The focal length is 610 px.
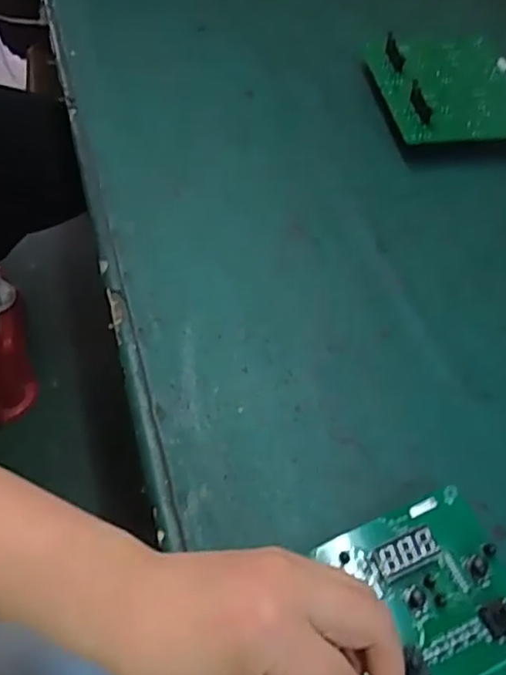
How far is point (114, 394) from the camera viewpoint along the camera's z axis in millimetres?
1268

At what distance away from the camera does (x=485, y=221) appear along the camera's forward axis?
23.07 inches

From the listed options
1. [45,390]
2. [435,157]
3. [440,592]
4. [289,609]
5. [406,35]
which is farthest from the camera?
[45,390]

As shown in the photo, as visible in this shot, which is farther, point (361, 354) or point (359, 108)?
point (359, 108)

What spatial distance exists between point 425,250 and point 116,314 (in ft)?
0.952

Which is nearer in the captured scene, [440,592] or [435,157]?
[440,592]

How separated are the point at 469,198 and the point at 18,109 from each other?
71.6 centimetres

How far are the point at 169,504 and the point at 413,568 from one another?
0.165m

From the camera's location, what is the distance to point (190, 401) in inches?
18.32

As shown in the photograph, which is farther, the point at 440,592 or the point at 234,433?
the point at 234,433

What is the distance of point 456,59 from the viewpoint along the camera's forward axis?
0.710 m

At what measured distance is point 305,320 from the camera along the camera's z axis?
517 millimetres

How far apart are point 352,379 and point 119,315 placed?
0.202 m

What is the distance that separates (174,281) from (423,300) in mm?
221

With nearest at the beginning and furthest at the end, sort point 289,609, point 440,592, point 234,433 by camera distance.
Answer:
point 289,609 < point 440,592 < point 234,433

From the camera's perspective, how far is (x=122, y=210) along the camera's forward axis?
587mm

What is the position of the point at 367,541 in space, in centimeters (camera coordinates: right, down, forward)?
(7.4, 13.1, 39.2)

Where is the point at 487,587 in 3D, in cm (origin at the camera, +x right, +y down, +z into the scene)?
(14.3, 15.2, 37.0)

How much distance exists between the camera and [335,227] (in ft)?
1.908

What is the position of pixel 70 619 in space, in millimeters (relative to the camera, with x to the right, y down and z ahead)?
(-76, 117, 258)

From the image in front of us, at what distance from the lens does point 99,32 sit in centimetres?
78.8

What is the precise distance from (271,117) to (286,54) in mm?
138

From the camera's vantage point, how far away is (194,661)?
23.9 centimetres
